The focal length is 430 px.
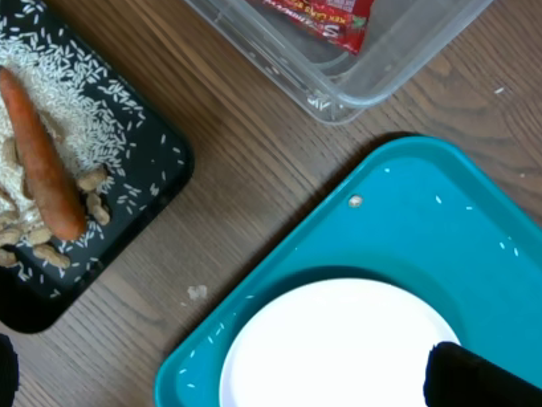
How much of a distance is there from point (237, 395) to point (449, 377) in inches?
10.91

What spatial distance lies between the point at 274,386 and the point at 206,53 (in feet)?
0.844

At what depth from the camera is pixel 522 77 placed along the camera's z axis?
32.1 centimetres

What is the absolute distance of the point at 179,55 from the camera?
0.302 m

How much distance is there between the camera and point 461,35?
1.028ft

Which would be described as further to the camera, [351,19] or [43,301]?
[43,301]

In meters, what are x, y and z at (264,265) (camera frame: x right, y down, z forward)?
(-0.006, 0.046, 0.318)

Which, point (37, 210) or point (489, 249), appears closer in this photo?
point (37, 210)

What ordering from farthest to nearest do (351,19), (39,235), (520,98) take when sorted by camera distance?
(520,98), (39,235), (351,19)

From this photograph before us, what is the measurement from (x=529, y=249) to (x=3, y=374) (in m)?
0.352

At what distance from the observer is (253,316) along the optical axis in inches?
13.20

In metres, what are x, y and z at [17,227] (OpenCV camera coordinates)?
(-0.191, 0.018, 0.305)

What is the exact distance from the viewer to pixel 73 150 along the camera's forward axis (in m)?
0.302

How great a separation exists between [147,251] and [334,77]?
0.614 feet

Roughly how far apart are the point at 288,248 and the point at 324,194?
0.158ft

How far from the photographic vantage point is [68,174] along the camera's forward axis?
0.991 ft

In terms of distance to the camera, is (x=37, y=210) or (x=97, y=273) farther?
(x=97, y=273)

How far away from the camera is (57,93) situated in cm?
29.4

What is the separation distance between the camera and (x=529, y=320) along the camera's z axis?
350 millimetres

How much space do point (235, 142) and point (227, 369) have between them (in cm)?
17.1

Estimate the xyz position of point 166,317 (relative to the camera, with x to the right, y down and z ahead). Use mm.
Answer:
(-83, 90, 333)

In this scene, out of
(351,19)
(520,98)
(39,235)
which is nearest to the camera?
(351,19)

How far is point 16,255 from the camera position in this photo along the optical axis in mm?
314
